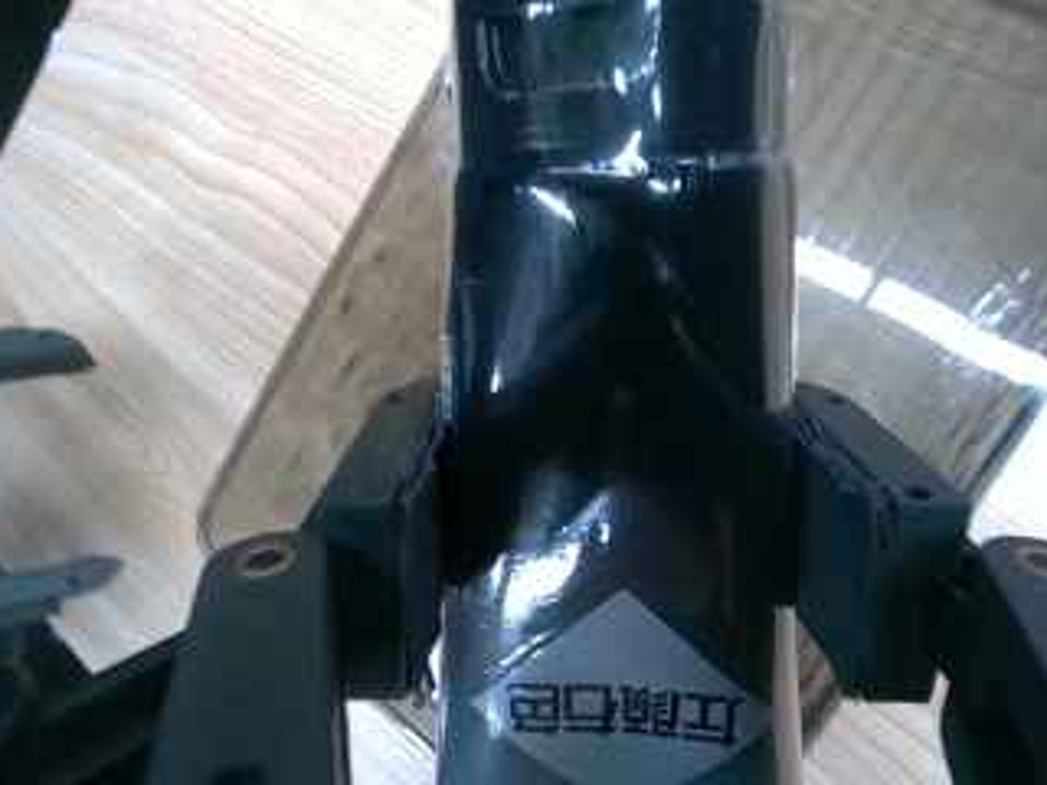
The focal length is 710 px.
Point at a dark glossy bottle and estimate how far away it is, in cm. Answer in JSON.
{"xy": [620, 348], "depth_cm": 7.6}
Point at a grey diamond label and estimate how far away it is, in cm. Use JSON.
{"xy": [620, 708], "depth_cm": 7.9}
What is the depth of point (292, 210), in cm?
28.5
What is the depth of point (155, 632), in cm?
30.2
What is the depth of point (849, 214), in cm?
21.4
